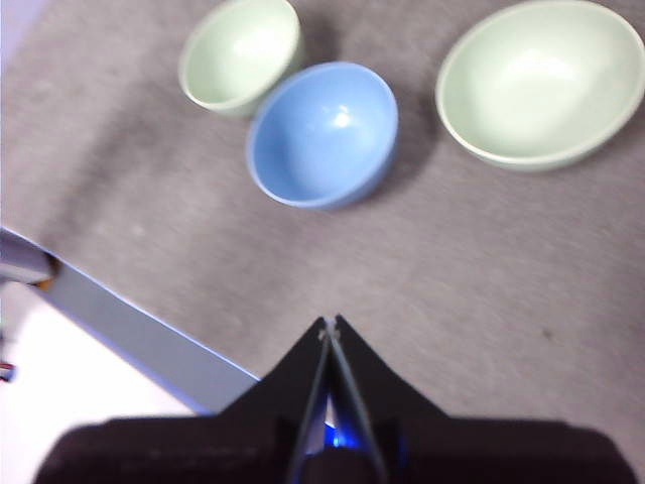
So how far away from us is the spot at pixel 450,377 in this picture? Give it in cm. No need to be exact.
34 centimetres

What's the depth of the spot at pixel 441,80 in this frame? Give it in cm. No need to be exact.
36 centimetres

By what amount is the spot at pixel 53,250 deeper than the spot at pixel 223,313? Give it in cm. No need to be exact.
12 centimetres

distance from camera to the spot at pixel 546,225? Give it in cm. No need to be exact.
35 centimetres

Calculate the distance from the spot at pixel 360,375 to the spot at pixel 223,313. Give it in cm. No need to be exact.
36 centimetres

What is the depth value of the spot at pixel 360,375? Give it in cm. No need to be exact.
9 centimetres

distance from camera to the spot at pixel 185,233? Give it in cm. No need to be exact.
48 centimetres

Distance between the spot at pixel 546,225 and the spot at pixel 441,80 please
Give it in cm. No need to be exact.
14 centimetres

